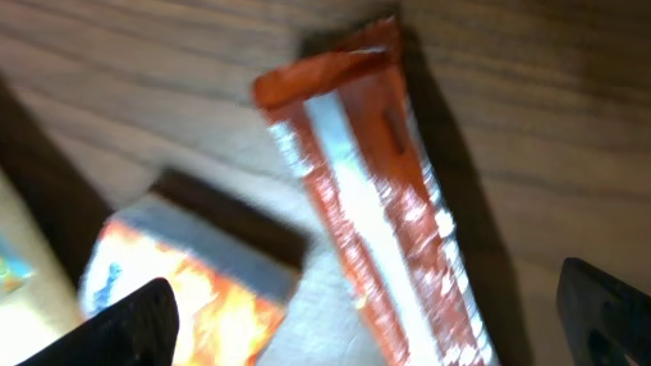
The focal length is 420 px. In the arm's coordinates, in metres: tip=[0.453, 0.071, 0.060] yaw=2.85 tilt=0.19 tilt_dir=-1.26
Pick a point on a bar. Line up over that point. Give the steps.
Bar: pixel (374, 201)
Going straight down, the gripper lands at: (368, 225)
Error right in the picture ≈ 0.002 m
Error up in the picture ≈ 0.009 m
Picture right, in the arm's axes = (cos(yaw), sin(yaw)) = (cos(2.85), sin(2.85)) = (-0.958, 0.287)
Picture up, in the arm's axes = (-sin(yaw), cos(yaw)) = (-0.287, -0.958)
Move = error right × picture right + error up × picture up = 0.002 × (-0.958, 0.287) + 0.009 × (-0.287, -0.958) = (-0.004, -0.008) m
Target = tip + move = (0.453, 0.071) + (-0.004, -0.008) = (0.449, 0.063) m
Length of the move = √((-0.004)² + (-0.008)²) = 0.009 m
Lined up before moving (within 0.02 m)? 0.009 < 0.02, so yes
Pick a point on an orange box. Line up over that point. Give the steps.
Orange box: pixel (186, 269)
Going straight down, the gripper lands at: (368, 225)
Error right in the picture ≈ -0.066 m
Error up in the picture ≈ -0.023 m
Picture right, in the arm's axes = (cos(yaw), sin(yaw)) = (cos(2.85), sin(2.85)) = (-0.958, 0.287)
Picture up, in the arm's axes = (-sin(yaw), cos(yaw)) = (-0.287, -0.958)
Move = error right × picture right + error up × picture up = -0.066 × (-0.958, 0.287) + (-0.023) × (-0.287, -0.958) = (0.070, 0.003) m
Target = tip + move = (0.453, 0.071) + (0.070, 0.003) = (0.523, 0.074) m
Length of the move = √(0.070² + 0.003²) = 0.070 m
Lined up before moving (within 0.02 m)? 0.070 ≥ 0.02, so no
